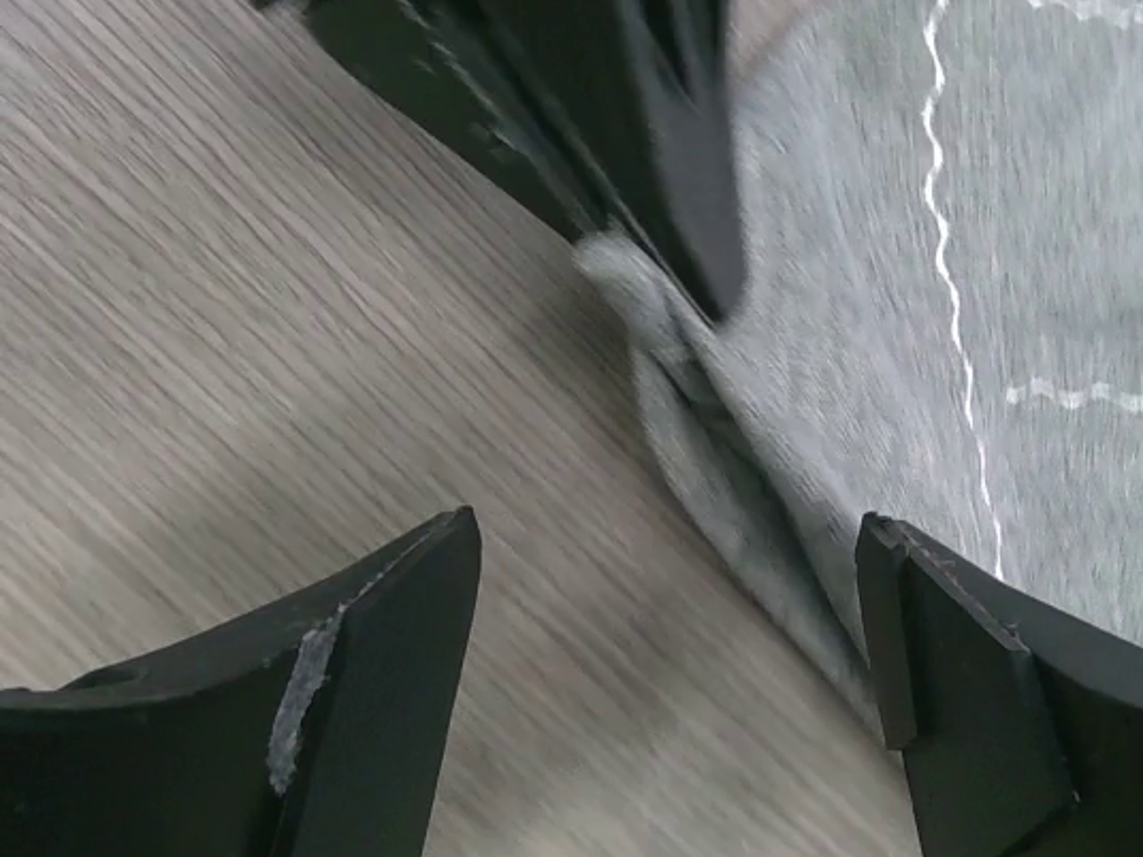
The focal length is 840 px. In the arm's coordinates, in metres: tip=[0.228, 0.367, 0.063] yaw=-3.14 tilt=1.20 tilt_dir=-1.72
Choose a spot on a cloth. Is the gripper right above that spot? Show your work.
Cloth: at (1031, 331)
Where the gripper would land: (595, 575)
Gap right in the image ≈ 0.140 m
Gap up in the image ≈ 0.085 m
Image right, in the arm's axes = (cos(yaw), sin(yaw)) = (cos(-3.14), sin(-3.14)) = (-1.000, -0.002)
Image up, in the arm's axes = (-sin(yaw), cos(yaw)) = (0.002, -1.000)
Move = gap right * image right + gap up * image up = 0.140 * (-1.000, -0.002) + 0.085 * (0.002, -1.000) = (-0.140, -0.085) m
Target = tip + move = (0.228, 0.367) + (-0.140, -0.085) = (0.088, 0.282) m
Distance to move = sqrt((-0.140)^2 + (-0.085)^2) = 0.164 m
Lined up (within 0.02 m)? 0.164 >= 0.02, so no
